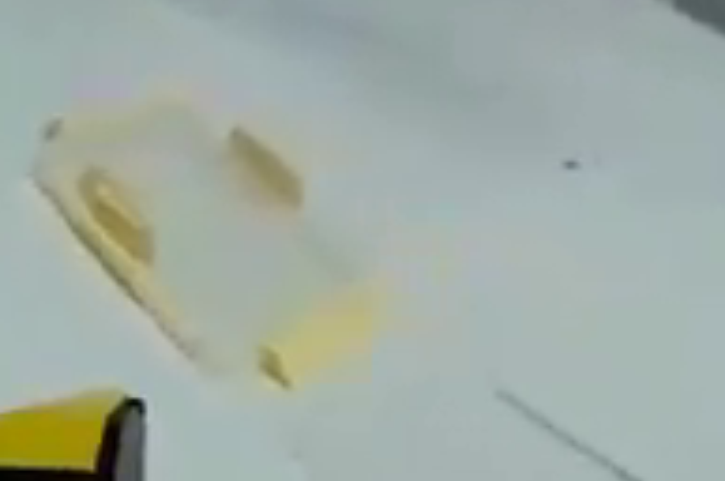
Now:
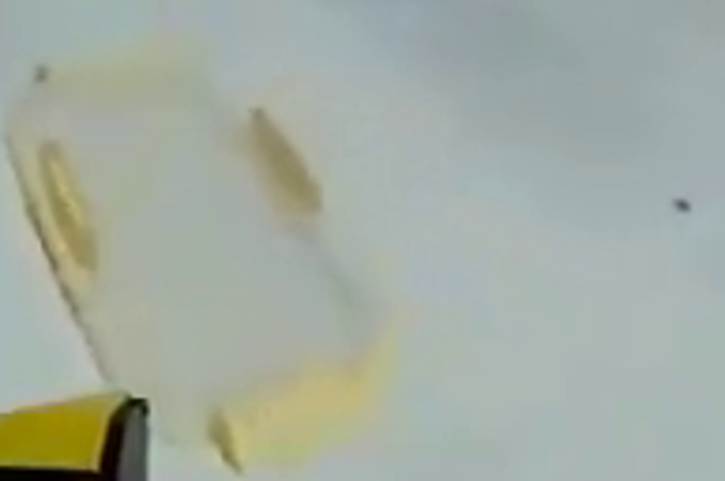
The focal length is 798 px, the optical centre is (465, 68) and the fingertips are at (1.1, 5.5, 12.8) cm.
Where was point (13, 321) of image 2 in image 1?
[80, 308]
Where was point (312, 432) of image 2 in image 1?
[335, 352]
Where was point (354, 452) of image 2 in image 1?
[370, 362]
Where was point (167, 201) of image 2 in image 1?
[182, 207]
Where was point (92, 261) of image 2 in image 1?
[147, 253]
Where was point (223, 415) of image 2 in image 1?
[271, 349]
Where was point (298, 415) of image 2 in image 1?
[323, 341]
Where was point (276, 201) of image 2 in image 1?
[266, 197]
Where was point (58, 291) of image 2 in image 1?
[114, 282]
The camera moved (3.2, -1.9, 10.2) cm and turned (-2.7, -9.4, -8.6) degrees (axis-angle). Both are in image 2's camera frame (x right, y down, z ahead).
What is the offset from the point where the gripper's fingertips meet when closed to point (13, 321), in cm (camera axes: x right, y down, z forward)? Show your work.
Same point in image 1: (80, 308)
Lens distortion: too large to triangulate
Depth ≈ 22.9 cm
Right of the camera ≈ -15.3 cm
Down from the camera ≈ 8.6 cm
Offset = (right, down, depth) - fingertips = (-15.3, 8.6, 22.9) - (1.1, 5.5, 12.8) = (-16.4, 3.1, 10.1) cm
Would the fingertips close on that exact spot? no
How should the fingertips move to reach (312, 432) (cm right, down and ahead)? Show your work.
Same point in image 1: (335, 352)
Lens distortion: too large to triangulate
Depth ≈ 24.7 cm
Right of the camera ≈ -5.2 cm
Down from the camera ≈ 12.4 cm
Offset = (right, down, depth) - fingertips = (-5.2, 12.4, 24.7) - (1.1, 5.5, 12.8) = (-6.3, 6.9, 11.9) cm
Would the fingertips close on that exact spot? no
